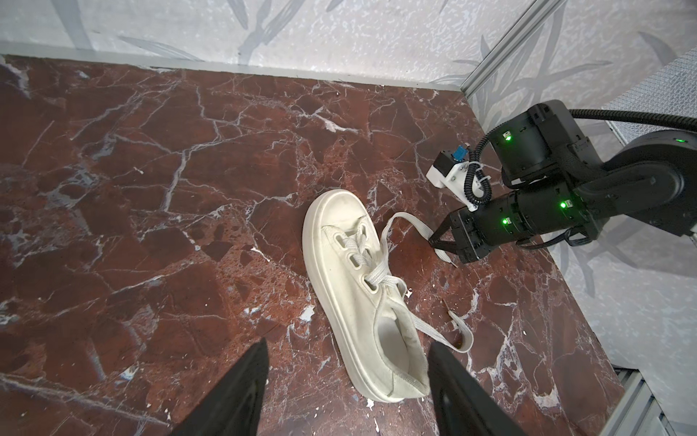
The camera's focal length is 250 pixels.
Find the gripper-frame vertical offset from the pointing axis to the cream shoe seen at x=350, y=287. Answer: 10.3 cm down
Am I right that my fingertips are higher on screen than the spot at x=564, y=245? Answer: no
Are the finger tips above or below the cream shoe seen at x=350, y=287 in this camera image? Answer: below
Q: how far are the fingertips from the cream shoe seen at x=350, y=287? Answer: 18.4 cm
